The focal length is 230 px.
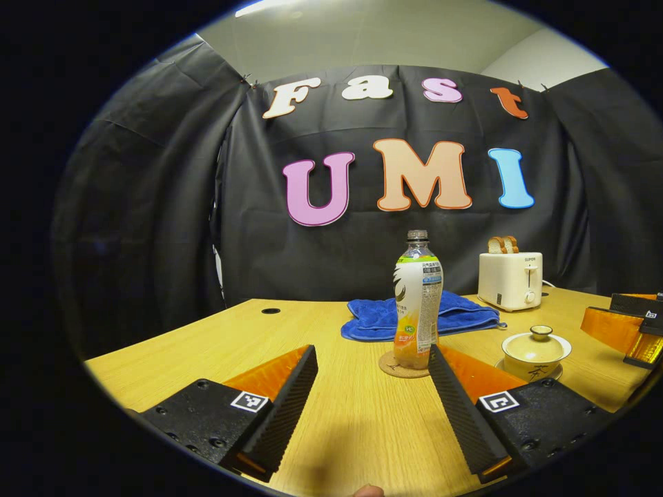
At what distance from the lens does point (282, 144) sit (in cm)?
80.8

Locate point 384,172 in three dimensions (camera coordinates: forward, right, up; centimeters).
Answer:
(70.7, 17.3, 30.2)

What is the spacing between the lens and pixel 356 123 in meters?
0.738

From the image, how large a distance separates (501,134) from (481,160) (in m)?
0.220

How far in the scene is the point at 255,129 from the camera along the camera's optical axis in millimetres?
804

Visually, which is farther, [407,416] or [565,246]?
[565,246]

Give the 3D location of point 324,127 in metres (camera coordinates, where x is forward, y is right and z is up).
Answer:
(0.772, -0.052, 0.552)

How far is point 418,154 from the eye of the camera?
2.258 ft

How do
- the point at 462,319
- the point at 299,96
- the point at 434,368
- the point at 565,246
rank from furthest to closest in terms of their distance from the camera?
the point at 299,96
the point at 565,246
the point at 462,319
the point at 434,368

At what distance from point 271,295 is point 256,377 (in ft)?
2.348

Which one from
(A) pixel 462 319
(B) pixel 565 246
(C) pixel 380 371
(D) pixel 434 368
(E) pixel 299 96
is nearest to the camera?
(D) pixel 434 368

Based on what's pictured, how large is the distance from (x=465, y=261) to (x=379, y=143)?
57.2cm

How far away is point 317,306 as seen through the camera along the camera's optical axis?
0.657m

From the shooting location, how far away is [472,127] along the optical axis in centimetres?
65.7

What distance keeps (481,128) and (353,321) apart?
3.180 feet

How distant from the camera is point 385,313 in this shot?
0.451 metres

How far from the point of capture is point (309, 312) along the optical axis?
1.964 feet

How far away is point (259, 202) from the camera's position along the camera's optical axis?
31.18 inches

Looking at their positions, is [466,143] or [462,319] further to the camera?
[466,143]

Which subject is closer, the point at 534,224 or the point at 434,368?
the point at 434,368

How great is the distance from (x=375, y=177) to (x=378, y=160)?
76mm

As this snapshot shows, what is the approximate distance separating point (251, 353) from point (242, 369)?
6.1 cm

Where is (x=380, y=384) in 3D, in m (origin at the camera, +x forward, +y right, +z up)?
(0.225, 0.053, -0.195)
